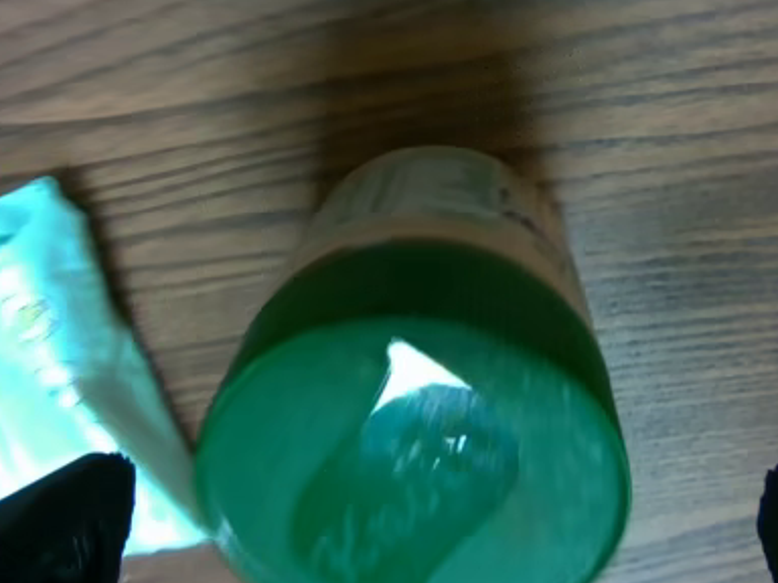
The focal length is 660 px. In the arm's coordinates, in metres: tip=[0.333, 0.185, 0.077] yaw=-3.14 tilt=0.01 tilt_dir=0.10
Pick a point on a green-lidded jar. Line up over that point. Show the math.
Green-lidded jar: at (412, 478)
Where the gripper would land: (448, 489)
Offset right in the picture ~ -0.005 m
Offset up in the picture ~ 0.002 m
Picture right, in the arm's axes = (cos(yaw), sin(yaw)) = (cos(-3.14), sin(-3.14)) = (-1.000, -0.002)
Picture up, in the arm's axes = (-sin(yaw), cos(yaw)) = (0.002, -1.000)
Move = offset right * picture right + offset up * picture up = -0.005 * (-1.000, -0.002) + 0.002 * (0.002, -1.000) = (0.005, -0.002) m
Goal = tip + move = (0.333, 0.185) + (0.005, -0.002) = (0.338, 0.183) m
Length of the move = sqrt(0.005**2 + (-0.002)**2) = 0.005 m
Lined up before the move (within 0.02 m)? 0.005 < 0.02, so yes
